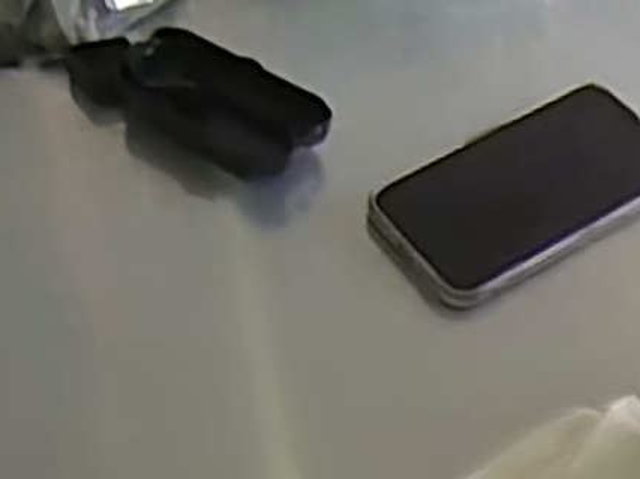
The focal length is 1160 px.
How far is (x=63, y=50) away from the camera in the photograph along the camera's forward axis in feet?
2.012

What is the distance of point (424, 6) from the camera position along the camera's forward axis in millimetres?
692

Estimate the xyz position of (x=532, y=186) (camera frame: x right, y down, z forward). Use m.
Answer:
(0.103, -0.026, 0.572)

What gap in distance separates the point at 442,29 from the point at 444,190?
159 mm

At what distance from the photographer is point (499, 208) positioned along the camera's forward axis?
0.563 metres

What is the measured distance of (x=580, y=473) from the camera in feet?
1.322

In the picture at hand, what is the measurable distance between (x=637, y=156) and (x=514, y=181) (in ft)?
0.214

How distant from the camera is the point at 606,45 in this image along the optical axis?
2.196 ft

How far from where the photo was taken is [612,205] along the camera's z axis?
0.565 metres

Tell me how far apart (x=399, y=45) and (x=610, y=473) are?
1.123 ft

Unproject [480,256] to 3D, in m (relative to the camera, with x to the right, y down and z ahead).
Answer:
(0.074, 0.008, 0.543)

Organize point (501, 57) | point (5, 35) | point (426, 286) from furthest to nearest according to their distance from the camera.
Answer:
point (501, 57), point (5, 35), point (426, 286)

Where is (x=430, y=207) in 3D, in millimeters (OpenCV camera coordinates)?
(53, -15, 556)

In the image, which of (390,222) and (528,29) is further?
(528,29)

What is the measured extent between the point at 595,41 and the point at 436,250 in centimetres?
20.5

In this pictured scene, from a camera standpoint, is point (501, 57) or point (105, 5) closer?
point (105, 5)

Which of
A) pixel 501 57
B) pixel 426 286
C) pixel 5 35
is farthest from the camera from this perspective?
pixel 501 57

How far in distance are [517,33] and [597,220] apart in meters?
0.167

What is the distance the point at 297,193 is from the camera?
59.2cm

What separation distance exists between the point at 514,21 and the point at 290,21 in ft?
0.433

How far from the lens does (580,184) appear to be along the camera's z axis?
1.885ft

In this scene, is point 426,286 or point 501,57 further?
point 501,57

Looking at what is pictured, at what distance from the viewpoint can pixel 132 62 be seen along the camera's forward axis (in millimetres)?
583
